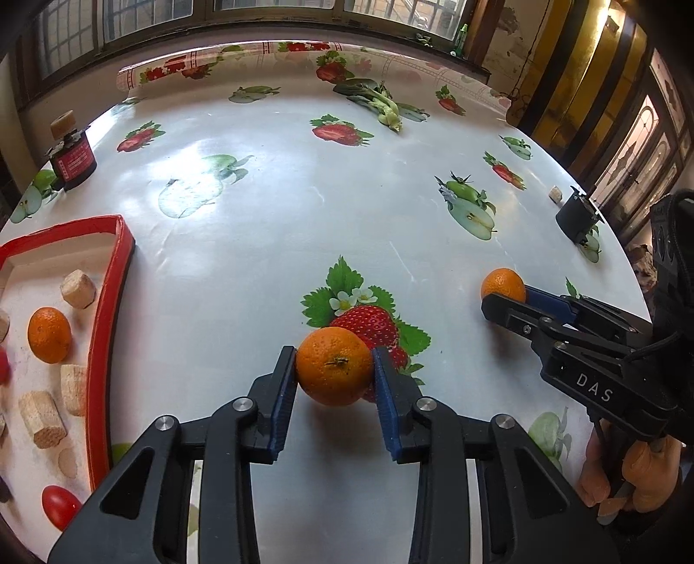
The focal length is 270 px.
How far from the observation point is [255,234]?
0.18 m

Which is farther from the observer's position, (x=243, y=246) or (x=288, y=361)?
(x=243, y=246)

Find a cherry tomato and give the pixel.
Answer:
(61, 501)

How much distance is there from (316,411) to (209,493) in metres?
0.09

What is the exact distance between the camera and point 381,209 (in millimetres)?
218

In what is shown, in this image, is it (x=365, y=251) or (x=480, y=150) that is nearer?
(x=365, y=251)

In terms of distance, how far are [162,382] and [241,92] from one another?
44.5 centimetres

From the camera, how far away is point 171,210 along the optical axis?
186 millimetres

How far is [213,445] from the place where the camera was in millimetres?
55

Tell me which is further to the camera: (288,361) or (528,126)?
(528,126)

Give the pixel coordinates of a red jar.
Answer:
(72, 159)

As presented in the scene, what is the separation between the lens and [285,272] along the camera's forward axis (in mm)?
171

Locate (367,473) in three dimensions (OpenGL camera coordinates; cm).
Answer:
(1.7, -9.8, -11.3)

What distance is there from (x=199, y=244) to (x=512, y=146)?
1.969 ft

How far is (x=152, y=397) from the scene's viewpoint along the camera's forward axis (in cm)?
11.4

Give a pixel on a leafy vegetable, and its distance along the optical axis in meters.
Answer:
(382, 104), 0.326 meters

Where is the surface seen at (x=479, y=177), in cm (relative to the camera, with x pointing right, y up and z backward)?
(19.3, 14.1, -29.4)

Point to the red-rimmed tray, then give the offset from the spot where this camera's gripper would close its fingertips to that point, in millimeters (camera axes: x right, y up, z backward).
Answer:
(111, 304), offset (-133, 23, 11)

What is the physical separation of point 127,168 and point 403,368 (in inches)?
12.97

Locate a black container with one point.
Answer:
(577, 217)

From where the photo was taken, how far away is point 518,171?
1.155ft

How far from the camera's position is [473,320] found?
17.4 centimetres
